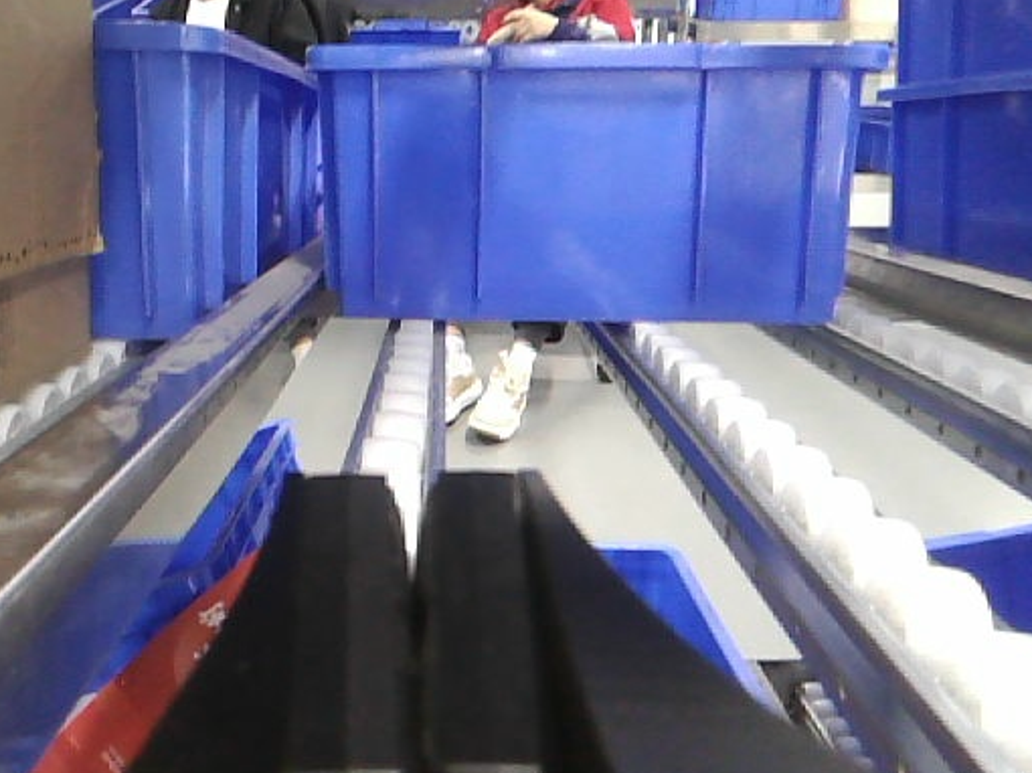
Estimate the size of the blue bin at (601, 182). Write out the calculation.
Physical size ≈ 32.5 cm
Edge pixels: (325, 180), (847, 184)
Size in the image = √((847 - 325)² + (184 - 180)²) = 522 px
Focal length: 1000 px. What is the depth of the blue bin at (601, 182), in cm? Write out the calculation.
Distance from the camera = focal length · physical size / size in the image = 1000 · 32.5 / 522 = 62.3 cm
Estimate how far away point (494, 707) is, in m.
0.079
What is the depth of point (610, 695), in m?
0.075
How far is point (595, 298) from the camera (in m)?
0.639
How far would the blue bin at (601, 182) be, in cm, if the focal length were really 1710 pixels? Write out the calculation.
Distance from the camera = focal length · physical size / size in the image = 1710 · 32.5 / 522 = 106.5 cm
